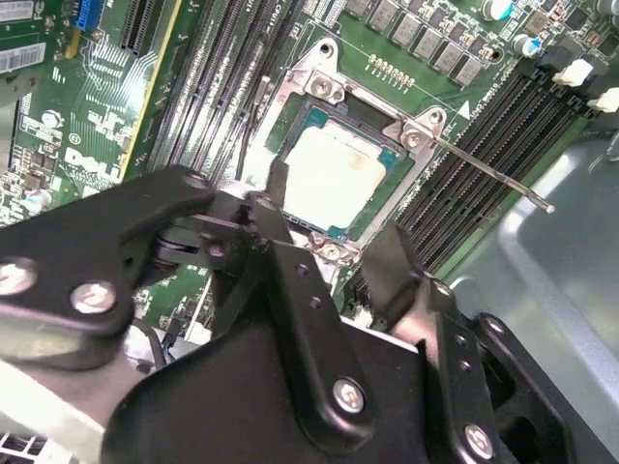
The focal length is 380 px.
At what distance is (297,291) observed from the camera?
3.18 inches

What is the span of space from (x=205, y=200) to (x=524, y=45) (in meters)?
0.136

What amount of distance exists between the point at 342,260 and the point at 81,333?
16.1 centimetres

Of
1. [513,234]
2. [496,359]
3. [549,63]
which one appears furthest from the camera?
[513,234]

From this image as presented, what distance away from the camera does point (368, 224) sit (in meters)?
0.198

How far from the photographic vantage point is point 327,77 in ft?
0.513

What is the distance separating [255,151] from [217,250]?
0.083 metres

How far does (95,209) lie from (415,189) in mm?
147

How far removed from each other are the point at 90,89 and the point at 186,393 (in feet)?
0.509

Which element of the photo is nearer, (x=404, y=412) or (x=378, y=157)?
(x=404, y=412)

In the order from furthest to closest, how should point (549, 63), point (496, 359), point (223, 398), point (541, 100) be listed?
point (541, 100) > point (549, 63) > point (496, 359) > point (223, 398)

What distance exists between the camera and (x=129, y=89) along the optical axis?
164 millimetres

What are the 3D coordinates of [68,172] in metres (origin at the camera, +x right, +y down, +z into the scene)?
(-0.116, -0.027, 0.184)

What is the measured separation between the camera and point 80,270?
64 mm

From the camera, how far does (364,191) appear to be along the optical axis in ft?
0.591

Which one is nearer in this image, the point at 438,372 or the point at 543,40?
the point at 438,372

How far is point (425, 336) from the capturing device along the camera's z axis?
0.322 ft

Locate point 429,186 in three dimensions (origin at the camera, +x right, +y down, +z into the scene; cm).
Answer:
(5.9, -2.1, 18.7)

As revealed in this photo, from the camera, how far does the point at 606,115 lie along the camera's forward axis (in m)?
0.166

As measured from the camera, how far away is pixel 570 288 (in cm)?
15.1

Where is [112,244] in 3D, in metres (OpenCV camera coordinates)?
(-0.037, 0.003, 0.073)

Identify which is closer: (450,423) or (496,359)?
(450,423)

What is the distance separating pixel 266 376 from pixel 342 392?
0.014 meters
